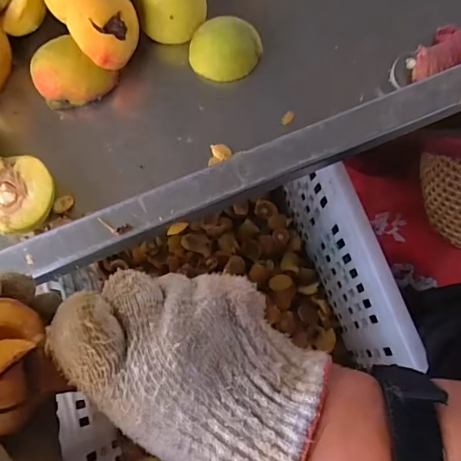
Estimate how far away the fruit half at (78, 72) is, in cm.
36.8
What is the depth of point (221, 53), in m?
0.36
